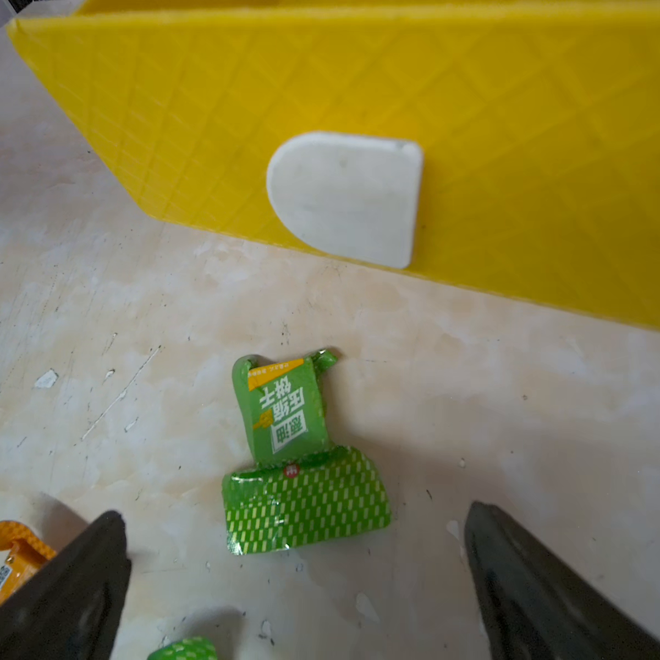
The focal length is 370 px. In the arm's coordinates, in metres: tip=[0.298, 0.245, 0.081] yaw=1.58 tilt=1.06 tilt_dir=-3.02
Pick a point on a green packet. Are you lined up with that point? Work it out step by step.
Green packet: at (293, 457)
Spot straight below the gripper: (333, 547)
Gap right in the image ≈ -0.013 m
Gap up in the image ≈ 0.029 m
Image right, in the arm's axes = (cos(yaw), sin(yaw)) = (cos(1.58), sin(1.58)) = (-0.009, 1.000)
Image up, in the arm's axes = (-sin(yaw), cos(yaw)) = (-1.000, -0.009)
Move = gap right × image right + gap up × image up = -0.013 × (-0.009, 1.000) + 0.029 × (-1.000, -0.009) = (-0.029, -0.013) m
Target = tip + move = (0.298, 0.245) + (-0.029, -0.013) = (0.269, 0.232) m
Distance to move = √((-0.029)² + (-0.013)²) = 0.032 m
Lined up (within 0.02 m)? 0.032 ≥ 0.02, so no
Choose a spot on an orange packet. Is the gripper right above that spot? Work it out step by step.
Orange packet: at (16, 556)
Spot straight below the gripper: (333, 547)
Gap right in the image ≈ -0.130 m
Gap up in the image ≈ -0.004 m
Image right, in the arm's axes = (cos(yaw), sin(yaw)) = (cos(1.58), sin(1.58)) = (-0.009, 1.000)
Image up, in the arm's axes = (-sin(yaw), cos(yaw)) = (-1.000, -0.009)
Move = gap right × image right + gap up × image up = -0.130 × (-0.009, 1.000) + (-0.004) × (-1.000, -0.009) = (0.005, -0.130) m
Target = tip + move = (0.298, 0.245) + (0.005, -0.130) = (0.303, 0.115) m
Distance to move = √(0.005² + (-0.130)²) = 0.130 m
Lined up (within 0.02 m)? 0.130 ≥ 0.02, so no
